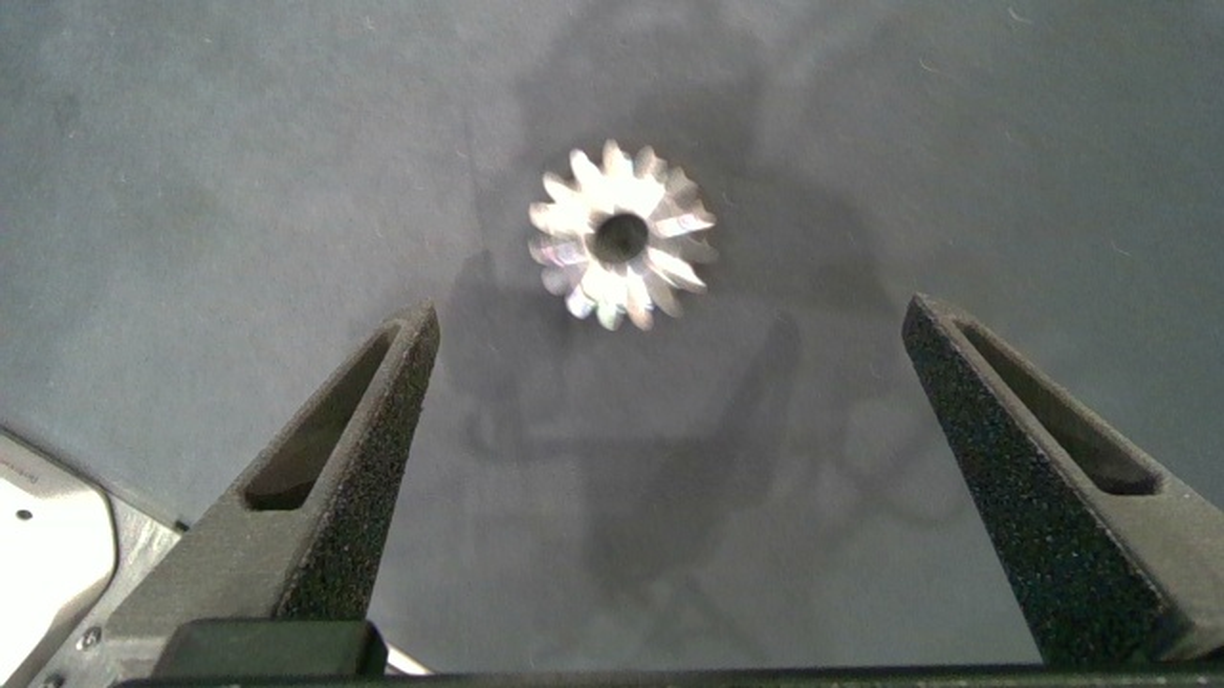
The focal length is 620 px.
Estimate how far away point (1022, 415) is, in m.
0.087
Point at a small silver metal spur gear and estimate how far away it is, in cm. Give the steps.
Location: (618, 249)
Edges: (562, 295), (683, 173)
Apparent size = √((683 − 562)² + (295 − 173)²) = 172 px
Real size ≈ 4.4 cm
Distance from the camera = focal length × real size ÷ apparent size = 620 × 4.4 ÷ 172 = 15.9 cm
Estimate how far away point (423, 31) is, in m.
0.151
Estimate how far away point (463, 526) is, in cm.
21.0
